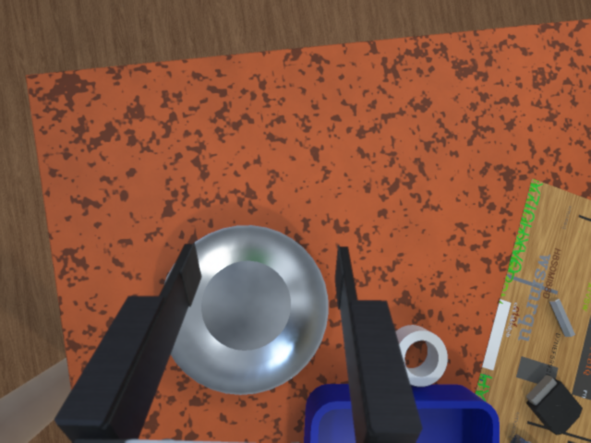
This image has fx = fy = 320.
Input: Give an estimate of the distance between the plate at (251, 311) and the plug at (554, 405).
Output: around 30.0 cm
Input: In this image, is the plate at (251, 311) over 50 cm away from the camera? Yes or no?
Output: no
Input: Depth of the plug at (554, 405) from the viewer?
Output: around 30.6 cm
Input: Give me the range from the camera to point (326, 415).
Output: around 29.1 cm
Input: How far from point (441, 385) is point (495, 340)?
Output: around 7.0 cm
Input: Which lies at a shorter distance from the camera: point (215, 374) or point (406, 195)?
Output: point (215, 374)
